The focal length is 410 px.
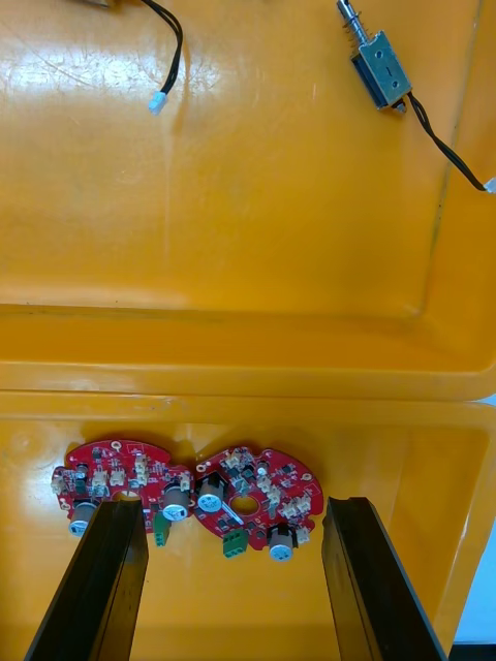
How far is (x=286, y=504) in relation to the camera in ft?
0.89

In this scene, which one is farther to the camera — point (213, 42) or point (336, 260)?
point (336, 260)

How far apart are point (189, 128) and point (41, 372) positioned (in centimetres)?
13.9

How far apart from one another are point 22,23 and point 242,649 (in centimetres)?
45.0

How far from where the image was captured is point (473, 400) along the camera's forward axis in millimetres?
191

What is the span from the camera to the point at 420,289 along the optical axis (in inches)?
9.48

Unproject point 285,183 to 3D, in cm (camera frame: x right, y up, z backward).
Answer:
(2.6, 7.4, -21.8)

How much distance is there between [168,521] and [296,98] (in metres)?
0.27

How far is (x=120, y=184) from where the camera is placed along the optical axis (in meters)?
0.21

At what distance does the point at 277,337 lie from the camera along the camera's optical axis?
8.42 inches

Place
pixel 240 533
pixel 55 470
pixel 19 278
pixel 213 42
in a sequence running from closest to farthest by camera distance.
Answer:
pixel 213 42
pixel 19 278
pixel 55 470
pixel 240 533

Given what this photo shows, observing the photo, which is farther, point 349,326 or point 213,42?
point 349,326

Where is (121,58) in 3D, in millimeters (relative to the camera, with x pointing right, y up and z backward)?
(-57, 128, -196)

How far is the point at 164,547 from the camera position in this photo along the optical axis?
297 millimetres

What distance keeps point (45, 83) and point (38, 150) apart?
32mm

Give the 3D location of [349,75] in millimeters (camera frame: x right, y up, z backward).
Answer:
(56, 123, -202)

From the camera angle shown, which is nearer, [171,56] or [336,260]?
[171,56]

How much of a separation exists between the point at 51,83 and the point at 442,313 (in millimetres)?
238

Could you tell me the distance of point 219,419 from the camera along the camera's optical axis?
0.19 m

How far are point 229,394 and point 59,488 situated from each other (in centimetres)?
15.3

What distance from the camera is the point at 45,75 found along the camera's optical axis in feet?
0.65

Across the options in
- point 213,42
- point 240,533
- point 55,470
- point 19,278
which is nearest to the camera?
point 213,42

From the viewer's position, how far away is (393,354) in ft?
0.66
